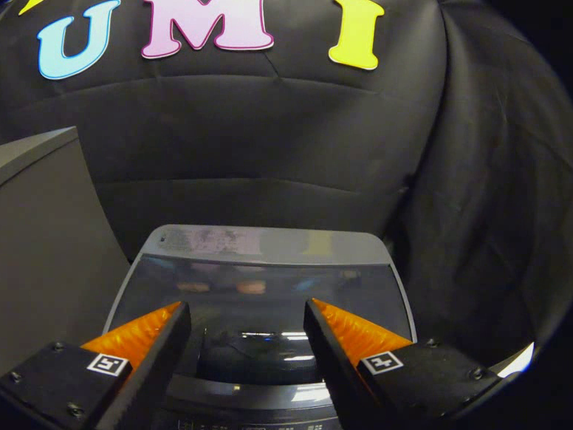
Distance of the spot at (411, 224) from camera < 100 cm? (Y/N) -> Y
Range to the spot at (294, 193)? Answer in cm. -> roughly 75.1 cm
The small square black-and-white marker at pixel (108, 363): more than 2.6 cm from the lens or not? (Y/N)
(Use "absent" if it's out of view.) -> Y
